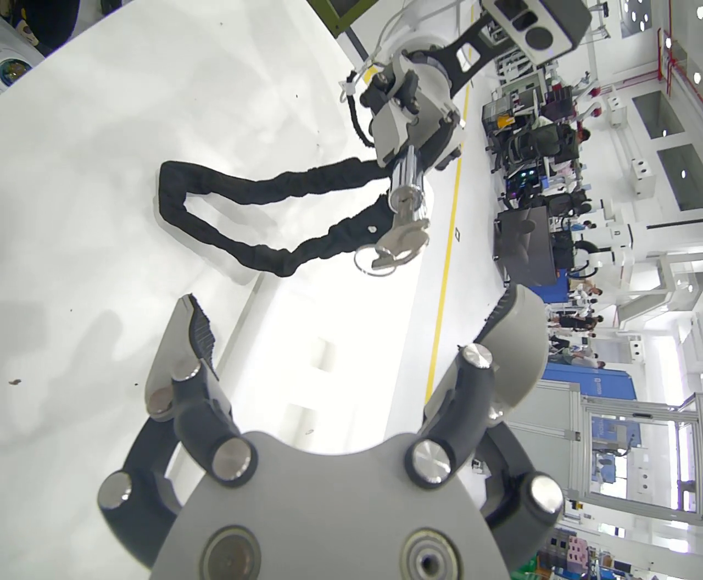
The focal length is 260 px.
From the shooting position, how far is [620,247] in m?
3.285

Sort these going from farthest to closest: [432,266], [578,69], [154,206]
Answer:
[578,69] > [432,266] > [154,206]

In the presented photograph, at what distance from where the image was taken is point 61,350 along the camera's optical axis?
0.194 m

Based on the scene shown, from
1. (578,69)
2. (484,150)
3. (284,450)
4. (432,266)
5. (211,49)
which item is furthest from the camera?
(578,69)

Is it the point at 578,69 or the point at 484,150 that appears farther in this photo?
the point at 578,69

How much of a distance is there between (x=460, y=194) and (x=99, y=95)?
3201 millimetres

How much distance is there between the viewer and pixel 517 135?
3.767 meters

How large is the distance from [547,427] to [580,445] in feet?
0.874

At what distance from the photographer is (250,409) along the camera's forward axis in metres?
0.260

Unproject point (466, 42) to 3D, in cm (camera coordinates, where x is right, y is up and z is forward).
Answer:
(11.0, 20.7, 21.2)

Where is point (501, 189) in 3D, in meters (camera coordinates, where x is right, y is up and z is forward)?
(2.768, 1.550, 4.363)

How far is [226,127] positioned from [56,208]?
188 millimetres

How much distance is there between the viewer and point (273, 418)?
0.278 m

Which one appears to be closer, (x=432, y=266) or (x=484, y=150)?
(x=432, y=266)

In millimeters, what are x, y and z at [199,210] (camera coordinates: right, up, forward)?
(-150, 73, 276)

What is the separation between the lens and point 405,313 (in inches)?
20.98

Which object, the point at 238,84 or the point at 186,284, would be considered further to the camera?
the point at 238,84

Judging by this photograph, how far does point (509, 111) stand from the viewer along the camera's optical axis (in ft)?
12.559

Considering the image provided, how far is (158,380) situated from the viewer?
80 mm

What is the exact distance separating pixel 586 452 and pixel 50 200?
10.664ft

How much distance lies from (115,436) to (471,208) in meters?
3.572

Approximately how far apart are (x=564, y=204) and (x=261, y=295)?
15.884 feet

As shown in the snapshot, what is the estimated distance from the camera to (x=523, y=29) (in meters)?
0.155
